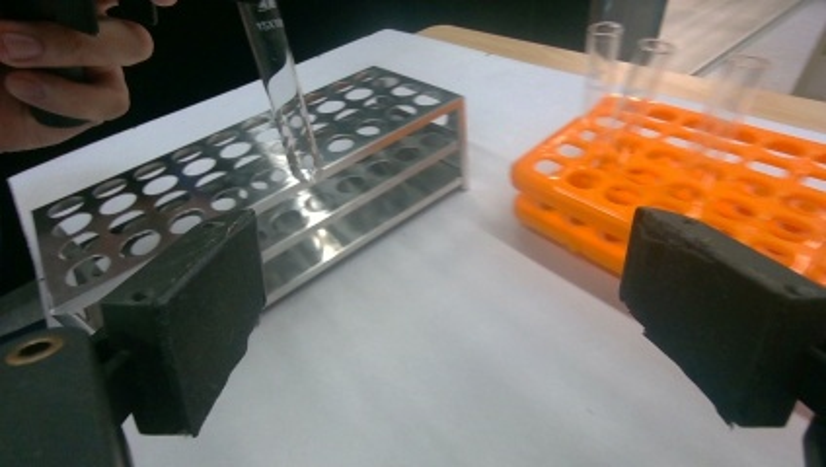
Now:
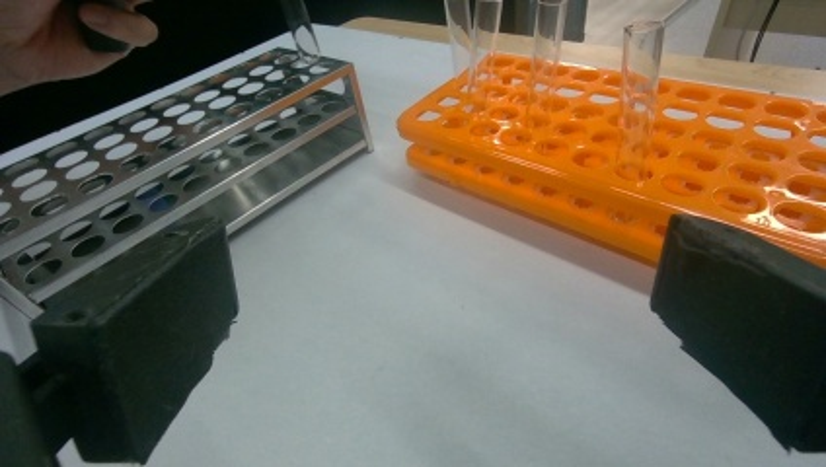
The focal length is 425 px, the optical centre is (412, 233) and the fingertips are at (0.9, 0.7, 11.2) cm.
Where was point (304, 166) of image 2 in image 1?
[397, 204]
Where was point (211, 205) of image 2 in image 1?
[300, 245]
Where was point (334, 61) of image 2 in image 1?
[439, 90]
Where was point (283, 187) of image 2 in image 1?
[373, 227]
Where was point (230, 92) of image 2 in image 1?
[326, 118]
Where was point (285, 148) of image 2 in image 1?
[382, 187]
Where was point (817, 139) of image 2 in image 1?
out of view
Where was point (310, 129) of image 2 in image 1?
[410, 166]
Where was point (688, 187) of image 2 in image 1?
out of view
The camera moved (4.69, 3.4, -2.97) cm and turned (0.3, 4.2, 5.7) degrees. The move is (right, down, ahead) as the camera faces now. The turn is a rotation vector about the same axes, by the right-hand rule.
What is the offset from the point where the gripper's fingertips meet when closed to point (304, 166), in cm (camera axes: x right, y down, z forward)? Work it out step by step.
Same point in image 1: (397, 204)
Lens distortion: small
With the camera's turn undone = (397, 204) rotated by (-0.3, -4.2, -5.7) degrees = (363, 209)
Parallax in x = 363 - 304 = 59 px
Pixels from centre = 363 - 412 = -49 px
Depth = (focal length · move right - pixels from centre · move ahead) / parallax = (425 · 4.69 - (-49) · (-2.97)) / 59 = (1993.25 - 145.53) / 59 = 1847.72 / 59 = 31.3 cm
Right of the camera = (x - centre x) · depth / focal length = (304 - 412) · 31.3 / 425 = -8.0 cm
Down from the camera = (y - centre y) · depth / focal length = (166 - 233) · 31.3 / 425 = -4.9 cm
From the fingertips = (right, down, depth) - fingertips = (-8.0, -4.9, 31.3) - (0.9, 0.7, 11.2) = (-8.9, -5.6, 20.1) cm
Between the fingers? no
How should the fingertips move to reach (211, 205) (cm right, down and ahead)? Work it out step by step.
Same point in image 1: (300, 245)
Lens distortion: small
With the camera's turn undone = (300, 245) rotated by (-0.3, -4.2, -5.7) degrees = (268, 260)
Parallax in x = 268 - 211 = 57 px
Pixels from centre = 268 - 412 = -144 px
Depth = (focal length · move right - pixels from centre · move ahead) / parallax = (425 · 4.69 - (-144) · (-2.97)) / 57 = (1993.25 - 427.68) / 57 = 1565.57 / 57 = 27.5 cm
Right of the camera = (x - centre x) · depth / focal length = (211 - 412) · 27.5 / 425 = -13.0 cm
Down from the camera = (y - centre y) · depth / focal length = (205 - 233) · 27.5 / 425 = -1.8 cm
From the fingertips = (right, down, depth) - fingertips = (-13.0, -1.8, 27.5) - (0.9, 0.7, 11.2) = (-13.9, -2.5, 16.3) cm
Between the fingers? no
